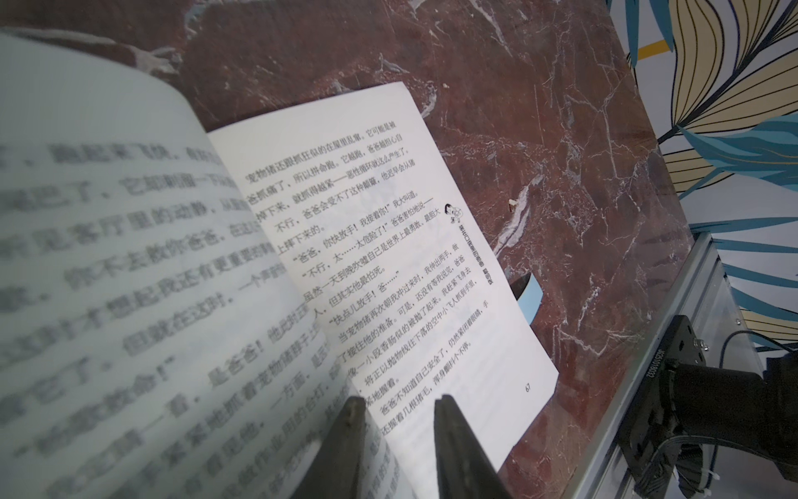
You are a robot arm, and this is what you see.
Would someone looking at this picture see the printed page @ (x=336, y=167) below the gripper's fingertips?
No.
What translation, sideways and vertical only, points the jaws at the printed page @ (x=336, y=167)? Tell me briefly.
Approximately 3.2 centimetres left and 5.7 centimetres up.
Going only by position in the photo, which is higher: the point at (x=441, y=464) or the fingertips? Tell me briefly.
In the photo, the fingertips appear higher than the point at (x=441, y=464).
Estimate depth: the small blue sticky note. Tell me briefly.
The small blue sticky note sits about 22.1 centimetres away.
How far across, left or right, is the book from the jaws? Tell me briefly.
From here, 4.6 centimetres left.
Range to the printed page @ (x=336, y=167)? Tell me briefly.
Depth: 14.8 centimetres.
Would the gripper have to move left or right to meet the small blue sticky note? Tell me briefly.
Right, judging by the image.
